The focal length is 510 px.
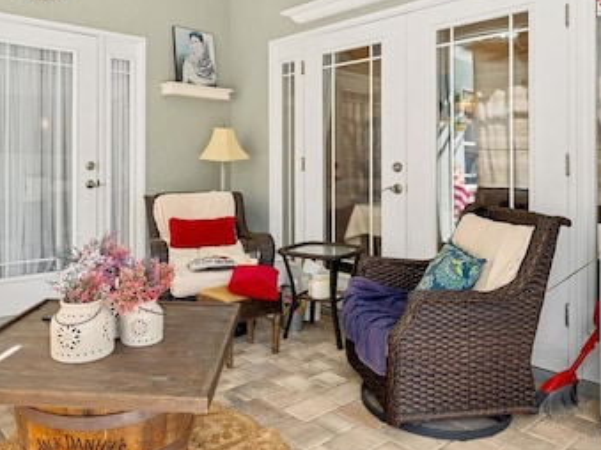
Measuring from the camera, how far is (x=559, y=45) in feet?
9.16

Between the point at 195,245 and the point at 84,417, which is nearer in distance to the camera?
the point at 84,417

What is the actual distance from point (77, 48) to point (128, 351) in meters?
2.86

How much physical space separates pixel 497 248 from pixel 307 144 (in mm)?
1971

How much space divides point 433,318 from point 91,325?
137 cm

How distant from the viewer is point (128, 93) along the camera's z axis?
410 cm

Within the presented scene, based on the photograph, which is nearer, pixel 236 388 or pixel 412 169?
pixel 236 388

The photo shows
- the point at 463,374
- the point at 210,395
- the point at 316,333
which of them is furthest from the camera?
the point at 316,333

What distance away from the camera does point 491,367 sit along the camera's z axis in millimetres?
2361

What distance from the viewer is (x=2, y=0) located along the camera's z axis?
334 centimetres

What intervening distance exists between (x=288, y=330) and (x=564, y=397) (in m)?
1.61

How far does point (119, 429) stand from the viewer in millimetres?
1632

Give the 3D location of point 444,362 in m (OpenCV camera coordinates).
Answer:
(0.59, 0.57, 2.29)

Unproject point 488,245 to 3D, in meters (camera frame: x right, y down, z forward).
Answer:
(0.90, 0.09, 2.62)

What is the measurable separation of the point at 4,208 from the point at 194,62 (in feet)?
6.54

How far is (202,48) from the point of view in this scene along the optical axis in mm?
4489

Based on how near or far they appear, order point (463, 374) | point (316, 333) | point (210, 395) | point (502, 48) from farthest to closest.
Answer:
point (316, 333)
point (502, 48)
point (463, 374)
point (210, 395)

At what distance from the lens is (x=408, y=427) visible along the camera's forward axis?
7.78 ft

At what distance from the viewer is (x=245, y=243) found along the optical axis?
392 centimetres

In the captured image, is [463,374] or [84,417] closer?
[84,417]

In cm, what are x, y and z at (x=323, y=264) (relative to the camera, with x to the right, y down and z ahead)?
(14, 25, 345)

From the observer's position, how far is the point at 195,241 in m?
3.83

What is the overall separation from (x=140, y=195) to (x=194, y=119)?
2.79 ft
